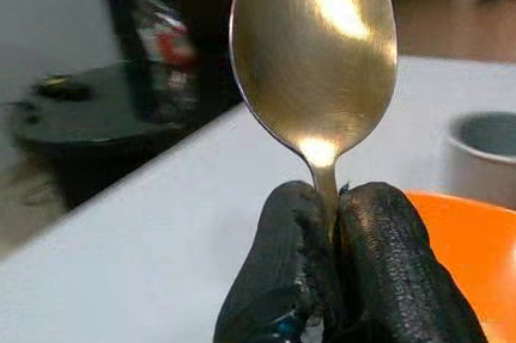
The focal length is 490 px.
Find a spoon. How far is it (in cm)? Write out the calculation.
Pixel: (313, 34)
Edge pixels: (235, 75), (396, 52)
Apparent span = sqrt((396 - 235)**2 + (75 - 52)**2) = 163 px
Actual span ~ 4.0 cm
Depth = focal length * actual span / apparent span = 490 * 4.0 / 163 = 12.0 cm
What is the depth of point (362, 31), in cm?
11.8
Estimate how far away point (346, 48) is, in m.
0.116
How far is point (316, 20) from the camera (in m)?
0.114
